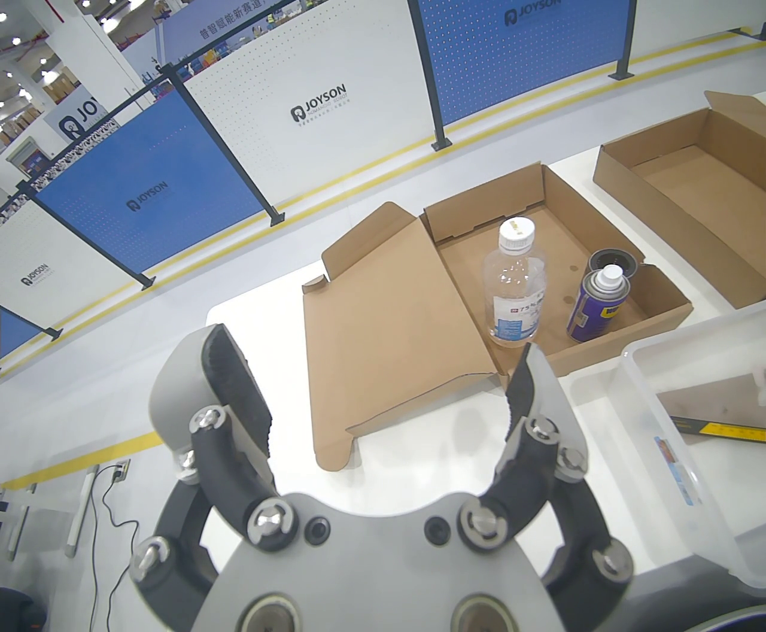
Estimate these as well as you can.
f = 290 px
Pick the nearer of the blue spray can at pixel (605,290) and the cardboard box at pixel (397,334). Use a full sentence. In the comparison between the blue spray can at pixel (605,290) and the cardboard box at pixel (397,334), the closer to the camera is the blue spray can.
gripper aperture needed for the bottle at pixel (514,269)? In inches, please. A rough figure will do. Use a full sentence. The width of the bottle at pixel (514,269) is 2 in.
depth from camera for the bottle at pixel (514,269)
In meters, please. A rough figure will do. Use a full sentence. The camera sees the bottle at pixel (514,269) at a depth of 0.28 m.
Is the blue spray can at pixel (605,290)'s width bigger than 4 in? no
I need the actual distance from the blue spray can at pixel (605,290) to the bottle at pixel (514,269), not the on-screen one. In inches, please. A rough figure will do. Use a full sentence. The vector from the blue spray can at pixel (605,290) to the bottle at pixel (514,269) has a length of 4 in.
